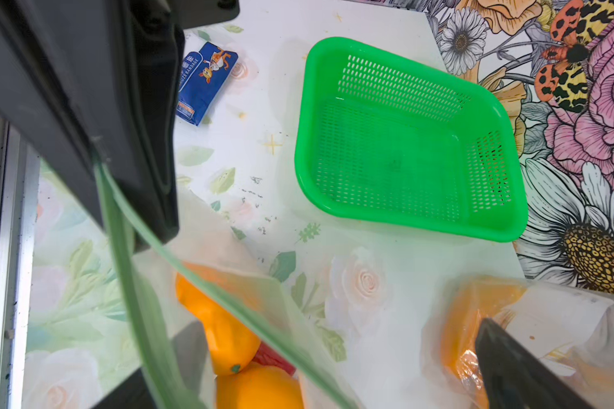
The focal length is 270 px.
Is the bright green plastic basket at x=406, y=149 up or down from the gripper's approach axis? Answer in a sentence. To aim directly at the bright green plastic basket at x=406, y=149, the end effector must shift, in its own frame, down.
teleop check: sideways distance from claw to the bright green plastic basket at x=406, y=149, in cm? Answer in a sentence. The off-center distance of the bright green plastic basket at x=406, y=149 from the gripper centerline is 11.7 cm right.
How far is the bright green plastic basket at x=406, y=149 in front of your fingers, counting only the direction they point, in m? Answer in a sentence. The along-axis distance from the fingertips to the bright green plastic basket at x=406, y=149 works out to 0.409 m.
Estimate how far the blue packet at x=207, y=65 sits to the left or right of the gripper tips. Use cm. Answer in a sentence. Laterally, the blue packet at x=207, y=65 lies away from the gripper tips by 19.4 cm left.
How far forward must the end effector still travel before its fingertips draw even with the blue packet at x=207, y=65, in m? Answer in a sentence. Looking down the gripper's axis, the fingertips are behind the blue packet at x=207, y=65 by 0.353 m.
